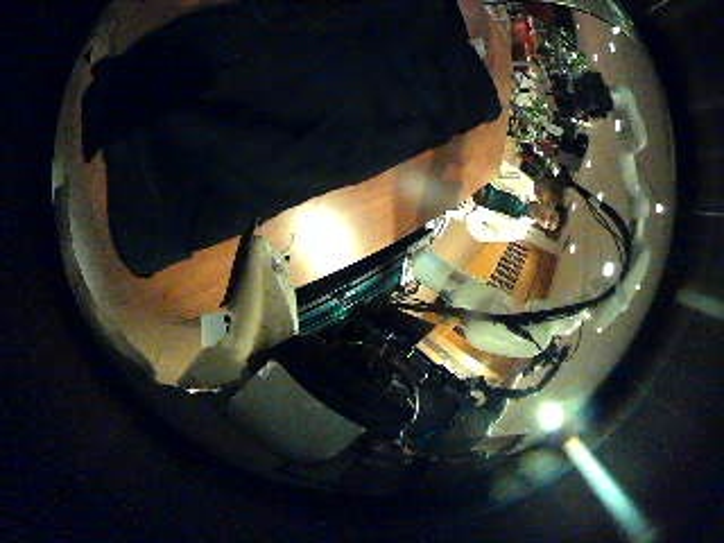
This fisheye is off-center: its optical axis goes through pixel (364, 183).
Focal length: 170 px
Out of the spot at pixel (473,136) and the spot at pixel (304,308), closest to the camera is the spot at pixel (304,308).
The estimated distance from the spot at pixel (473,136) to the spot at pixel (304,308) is 547 mm.
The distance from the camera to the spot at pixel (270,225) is 154 mm.
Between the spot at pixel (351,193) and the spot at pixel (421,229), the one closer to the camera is the spot at pixel (351,193).
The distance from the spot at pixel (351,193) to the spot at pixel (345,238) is 64 mm.
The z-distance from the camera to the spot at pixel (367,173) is 191 mm.
